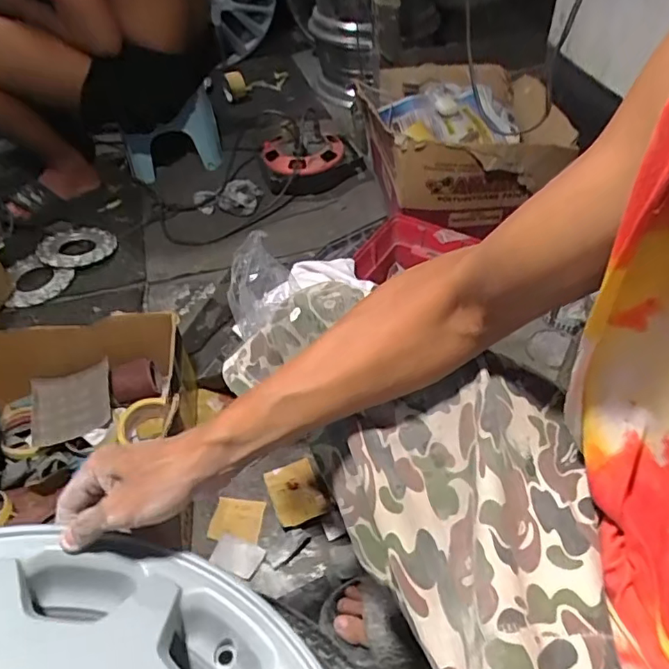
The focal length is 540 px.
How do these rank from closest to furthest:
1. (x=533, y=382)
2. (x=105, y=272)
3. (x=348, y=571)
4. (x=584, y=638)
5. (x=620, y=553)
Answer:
(x=584, y=638)
(x=620, y=553)
(x=533, y=382)
(x=348, y=571)
(x=105, y=272)

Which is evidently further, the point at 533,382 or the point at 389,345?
the point at 533,382

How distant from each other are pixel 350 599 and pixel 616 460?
1.402 ft

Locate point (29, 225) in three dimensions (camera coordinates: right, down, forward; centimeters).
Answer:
(-73.5, -26.2, 131.1)

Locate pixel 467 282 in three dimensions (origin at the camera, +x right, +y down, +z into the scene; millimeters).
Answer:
(94, -36, 382)

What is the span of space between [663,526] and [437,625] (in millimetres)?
162

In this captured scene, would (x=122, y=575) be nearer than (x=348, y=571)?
Yes

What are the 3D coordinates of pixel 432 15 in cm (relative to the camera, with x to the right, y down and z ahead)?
(27.3, -89.2, 152.2)

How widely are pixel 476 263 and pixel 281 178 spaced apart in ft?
3.217

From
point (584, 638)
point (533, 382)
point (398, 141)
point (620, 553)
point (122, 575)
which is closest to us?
point (584, 638)

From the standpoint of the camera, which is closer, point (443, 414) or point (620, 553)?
point (620, 553)

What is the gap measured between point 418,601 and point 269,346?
23.5 centimetres

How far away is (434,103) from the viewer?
1.213 meters

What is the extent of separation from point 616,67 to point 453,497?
919 mm

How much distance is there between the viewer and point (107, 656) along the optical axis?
1.160 feet

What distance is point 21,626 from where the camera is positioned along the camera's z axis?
0.352 m

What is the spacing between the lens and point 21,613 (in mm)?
358

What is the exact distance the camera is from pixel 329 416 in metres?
0.411

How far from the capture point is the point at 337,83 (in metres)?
1.441

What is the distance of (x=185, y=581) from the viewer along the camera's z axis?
413 millimetres

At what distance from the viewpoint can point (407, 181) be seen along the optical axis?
3.456 ft

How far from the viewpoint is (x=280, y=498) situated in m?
0.809

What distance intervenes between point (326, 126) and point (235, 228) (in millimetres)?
415
